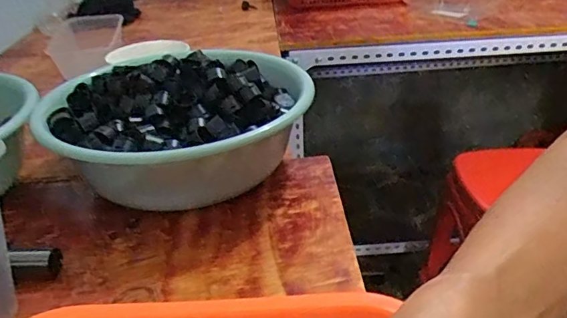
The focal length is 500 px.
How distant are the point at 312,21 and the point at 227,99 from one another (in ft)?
2.287

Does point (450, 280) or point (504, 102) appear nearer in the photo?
point (450, 280)

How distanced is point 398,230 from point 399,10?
0.857 metres

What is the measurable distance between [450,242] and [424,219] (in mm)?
465

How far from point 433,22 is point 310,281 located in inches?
33.64

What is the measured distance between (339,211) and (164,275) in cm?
17.9

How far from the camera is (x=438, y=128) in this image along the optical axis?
182.0 cm

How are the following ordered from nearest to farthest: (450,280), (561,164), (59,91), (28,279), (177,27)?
(450,280) < (561,164) < (28,279) < (59,91) < (177,27)

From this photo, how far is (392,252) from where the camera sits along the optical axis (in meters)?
1.290

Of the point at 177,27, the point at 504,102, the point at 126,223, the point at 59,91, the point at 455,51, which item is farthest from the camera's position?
the point at 504,102

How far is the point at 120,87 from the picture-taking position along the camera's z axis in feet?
1.827

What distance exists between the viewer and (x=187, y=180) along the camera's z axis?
46.6 cm

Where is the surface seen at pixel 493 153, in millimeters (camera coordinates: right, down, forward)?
(440, -11, 1049)

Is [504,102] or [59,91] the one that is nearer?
[59,91]

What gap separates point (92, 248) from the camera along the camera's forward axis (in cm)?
48.0

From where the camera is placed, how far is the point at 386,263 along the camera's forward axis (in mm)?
1305

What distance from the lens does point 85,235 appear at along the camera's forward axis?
498mm

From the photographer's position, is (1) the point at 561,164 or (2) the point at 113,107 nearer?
(1) the point at 561,164

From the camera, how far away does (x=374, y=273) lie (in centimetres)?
131.3

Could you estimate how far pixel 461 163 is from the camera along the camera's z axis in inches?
41.36

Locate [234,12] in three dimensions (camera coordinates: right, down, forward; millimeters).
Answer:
(-124, -370, 1260)

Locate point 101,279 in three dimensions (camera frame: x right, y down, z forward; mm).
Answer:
(-160, 106, 439)

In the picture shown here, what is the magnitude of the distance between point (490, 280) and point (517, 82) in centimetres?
178.4
